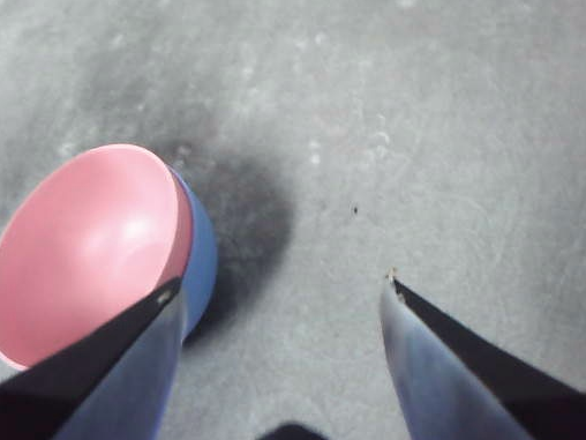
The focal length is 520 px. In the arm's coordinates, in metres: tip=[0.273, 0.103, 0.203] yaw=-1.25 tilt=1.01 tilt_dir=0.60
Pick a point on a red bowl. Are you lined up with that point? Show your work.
Red bowl: at (84, 251)
Going straight down, the gripper lands at: (420, 418)
Error right in the image ≈ -0.226 m
Error up in the image ≈ 0.123 m
Image right, in the arm's axes = (cos(yaw), sin(yaw)) = (cos(-1.25), sin(-1.25)) = (0.315, -0.949)
Image up, in the arm's axes = (-sin(yaw), cos(yaw)) = (0.949, 0.315)
Move = error right × image right + error up × image up = -0.226 × (0.315, -0.949) + 0.123 × (0.949, 0.315) = (0.046, 0.253) m
New position = tip + move = (0.273, 0.103) + (0.046, 0.253) = (0.319, 0.356) m
Distance to move = √(0.046² + 0.253²) = 0.257 m
Lined up (within 0.02 m)? 0.257 ≥ 0.02, so no
